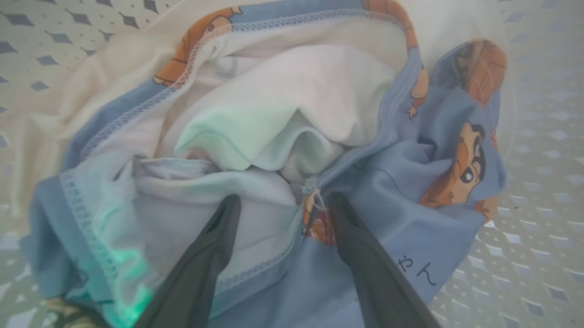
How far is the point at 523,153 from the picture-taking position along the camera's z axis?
0.562 feet

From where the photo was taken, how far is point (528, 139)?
0.170 m

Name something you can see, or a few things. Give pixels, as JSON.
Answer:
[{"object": "clothes", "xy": [388, 192]}]

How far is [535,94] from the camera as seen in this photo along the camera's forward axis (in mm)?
161

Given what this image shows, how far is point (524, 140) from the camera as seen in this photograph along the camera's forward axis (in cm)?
17.1

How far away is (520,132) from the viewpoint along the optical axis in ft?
0.562
